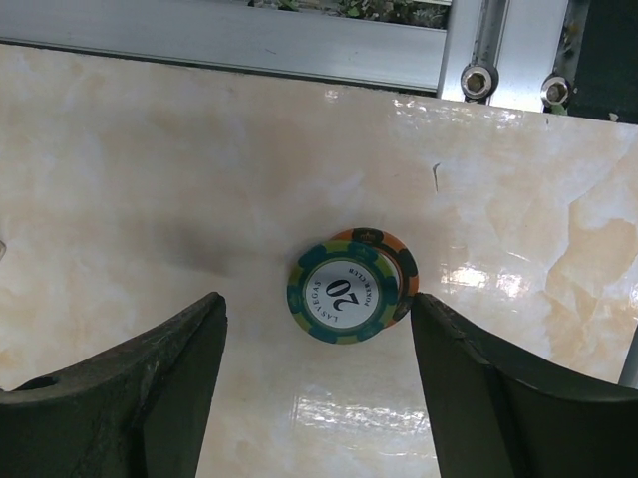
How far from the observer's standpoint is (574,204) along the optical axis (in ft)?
0.484

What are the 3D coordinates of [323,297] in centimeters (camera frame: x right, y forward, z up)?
(0.2, 15.6, -2.1)

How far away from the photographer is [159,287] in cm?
16.6

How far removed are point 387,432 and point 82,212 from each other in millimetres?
147

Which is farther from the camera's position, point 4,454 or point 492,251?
point 492,251

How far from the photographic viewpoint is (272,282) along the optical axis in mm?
163

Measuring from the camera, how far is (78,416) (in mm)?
61

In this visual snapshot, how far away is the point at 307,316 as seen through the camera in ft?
0.520

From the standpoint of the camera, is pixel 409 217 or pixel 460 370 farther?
pixel 409 217

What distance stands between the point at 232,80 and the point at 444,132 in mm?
74

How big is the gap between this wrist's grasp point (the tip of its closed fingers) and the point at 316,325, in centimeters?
1.5

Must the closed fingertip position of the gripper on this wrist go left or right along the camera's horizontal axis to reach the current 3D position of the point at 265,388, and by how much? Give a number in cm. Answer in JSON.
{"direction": "left", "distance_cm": 2.2}

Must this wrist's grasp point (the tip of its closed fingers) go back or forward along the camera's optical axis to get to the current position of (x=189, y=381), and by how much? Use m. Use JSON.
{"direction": "back", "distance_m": 0.039}

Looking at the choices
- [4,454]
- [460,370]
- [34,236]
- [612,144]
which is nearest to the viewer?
[4,454]

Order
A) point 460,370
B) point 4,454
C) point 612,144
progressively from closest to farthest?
point 4,454 < point 460,370 < point 612,144

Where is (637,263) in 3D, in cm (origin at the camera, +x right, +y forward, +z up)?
(11.5, 15.1, -0.9)

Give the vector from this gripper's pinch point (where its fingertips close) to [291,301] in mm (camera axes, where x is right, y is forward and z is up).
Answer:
(-11, 9, -1)

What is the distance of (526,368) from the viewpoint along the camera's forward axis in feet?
0.265

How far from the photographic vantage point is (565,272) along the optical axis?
0.154m

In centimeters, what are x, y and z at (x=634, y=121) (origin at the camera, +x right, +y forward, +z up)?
(11.7, 15.4, 4.3)

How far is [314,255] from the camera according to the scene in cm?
15.2

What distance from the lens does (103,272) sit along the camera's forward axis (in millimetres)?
166

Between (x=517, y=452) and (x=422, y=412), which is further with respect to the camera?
(x=422, y=412)

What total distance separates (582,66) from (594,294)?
0.084 metres

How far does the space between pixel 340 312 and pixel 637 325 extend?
0.112m

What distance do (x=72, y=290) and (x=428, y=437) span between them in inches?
6.05

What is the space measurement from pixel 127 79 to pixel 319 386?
13.4cm
